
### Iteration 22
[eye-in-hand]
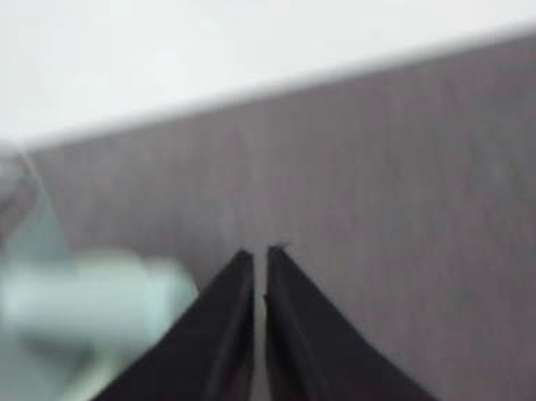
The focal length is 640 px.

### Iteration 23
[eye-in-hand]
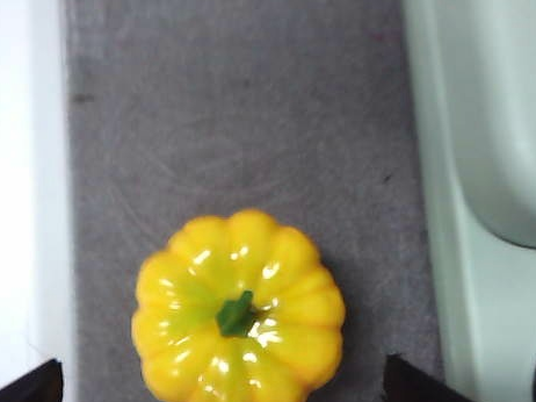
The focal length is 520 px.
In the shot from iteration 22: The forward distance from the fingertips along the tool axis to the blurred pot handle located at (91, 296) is 4.3 inches.

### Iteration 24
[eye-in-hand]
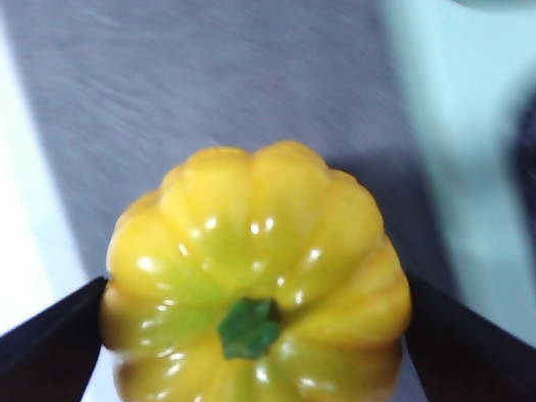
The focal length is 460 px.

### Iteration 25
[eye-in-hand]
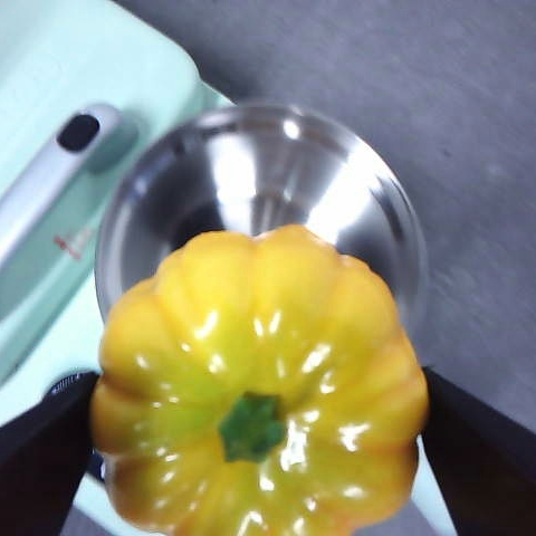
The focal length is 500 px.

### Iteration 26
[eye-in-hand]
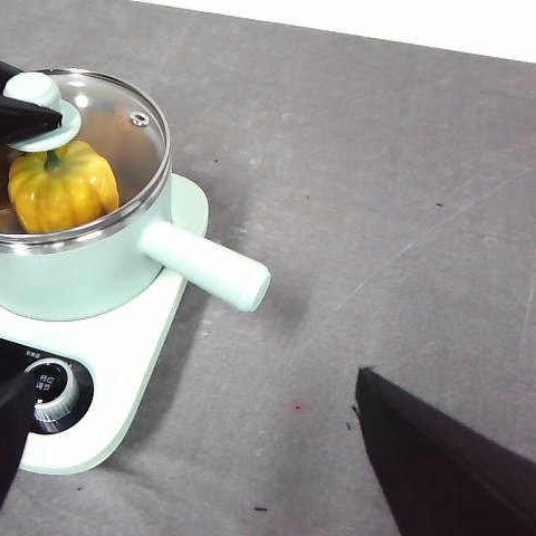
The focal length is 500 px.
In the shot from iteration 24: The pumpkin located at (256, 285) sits 1.3 inches from the gripper's fingertips.
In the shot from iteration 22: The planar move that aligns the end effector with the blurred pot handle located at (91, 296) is 2.6 inches to the left and 3.4 inches down.
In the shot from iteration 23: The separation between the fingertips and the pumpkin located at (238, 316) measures 1.7 inches.
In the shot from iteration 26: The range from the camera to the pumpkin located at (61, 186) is 14.2 inches.
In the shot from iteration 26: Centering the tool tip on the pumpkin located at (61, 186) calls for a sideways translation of 3.8 inches to the left.
